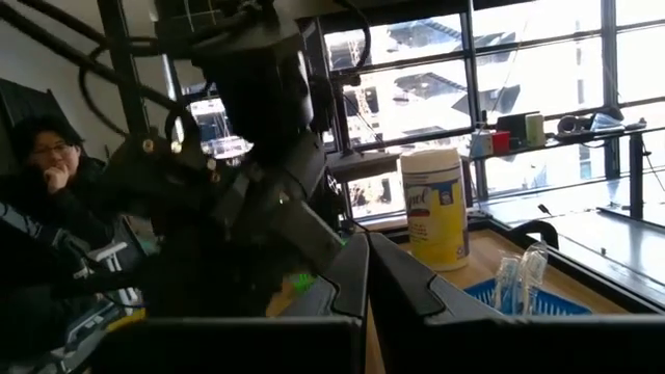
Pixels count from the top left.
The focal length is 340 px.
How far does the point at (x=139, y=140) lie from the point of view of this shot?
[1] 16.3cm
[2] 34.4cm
[1]
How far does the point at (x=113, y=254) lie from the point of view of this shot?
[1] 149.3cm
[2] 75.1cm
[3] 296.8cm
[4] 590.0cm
[1]
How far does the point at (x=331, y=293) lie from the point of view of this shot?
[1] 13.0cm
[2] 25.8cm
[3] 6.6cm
[3]
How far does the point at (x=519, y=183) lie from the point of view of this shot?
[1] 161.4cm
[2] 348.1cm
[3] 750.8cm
[2]
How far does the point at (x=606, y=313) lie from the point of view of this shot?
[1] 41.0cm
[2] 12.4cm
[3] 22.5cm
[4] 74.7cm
[1]
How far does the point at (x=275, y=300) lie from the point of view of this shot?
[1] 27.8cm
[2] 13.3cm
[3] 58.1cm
[3]
